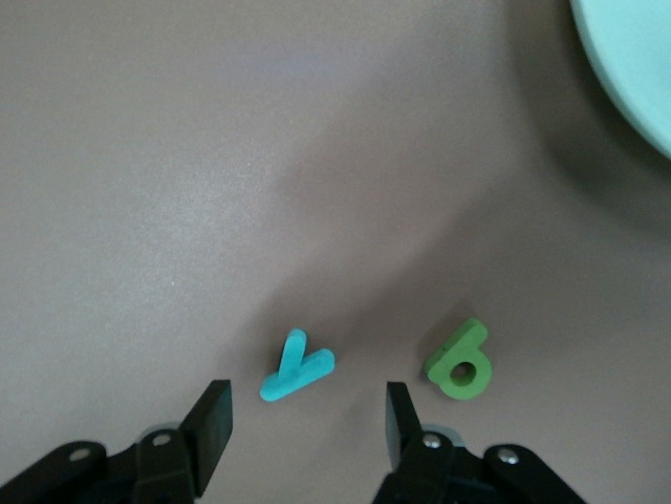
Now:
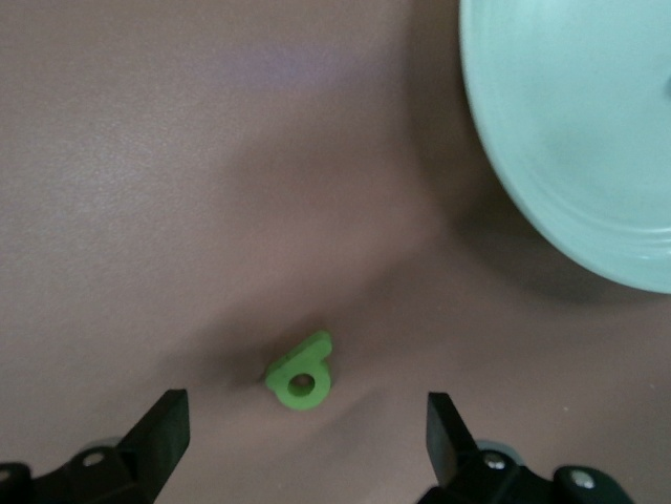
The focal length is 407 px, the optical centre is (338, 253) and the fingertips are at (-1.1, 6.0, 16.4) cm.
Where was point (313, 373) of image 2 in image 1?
[472, 360]
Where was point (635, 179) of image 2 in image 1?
out of view
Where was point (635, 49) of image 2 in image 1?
out of view
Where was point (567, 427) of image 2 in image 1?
out of view
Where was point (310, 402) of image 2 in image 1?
[473, 391]
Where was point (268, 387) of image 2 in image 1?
[431, 380]
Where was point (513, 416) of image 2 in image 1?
out of view
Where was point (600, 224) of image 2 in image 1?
out of view
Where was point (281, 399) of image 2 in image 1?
[444, 390]
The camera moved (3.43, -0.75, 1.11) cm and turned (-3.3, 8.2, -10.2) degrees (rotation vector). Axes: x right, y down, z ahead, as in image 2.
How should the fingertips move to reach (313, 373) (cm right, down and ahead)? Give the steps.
In image 1: (472, 360)
Lens distortion: small
With the camera's turn undone = (472, 360) rotated by (3.3, -8.2, 10.2) degrees = (391, 348)
Parallax in x = 391 - 313 = 78 px
Pixels from centre = 391 - 338 = 53 px
Depth = (focal length × move right - pixels from centre × move ahead) / parallax = (407 × 3.43 - 53 × 1.11) / 78 = (1396.01 - 58.83) / 78 = 1337.18 / 78 = 17.1 cm
Right of the camera = (x - centre x) × depth / focal length = (313 - 338) × 17.1 / 407 = -1.1 cm
Down from the camera = (y - centre y) × depth / focal length = (373 - 253) × 17.1 / 407 = 5.0 cm
From the fingertips = (right, down, depth) - fingertips = (-1.1, 5.0, 17.1) - (-1.1, 6.0, 16.4) = (0.0, -1.0, 0.7) cm
Between the fingers? maybe
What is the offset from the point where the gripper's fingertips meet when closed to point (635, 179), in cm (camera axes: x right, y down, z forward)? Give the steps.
In image 1: out of view, so can't triangulate
Depth ≈ 16.1 cm
Right of the camera ≈ 11.9 cm
Down from the camera ≈ -3.0 cm
From the fingertips = (right, down, depth) - fingertips = (11.9, -3.0, 16.1) - (-1.1, 6.0, 16.4) = (13.0, -9.0, -0.3) cm
Between the fingers? no
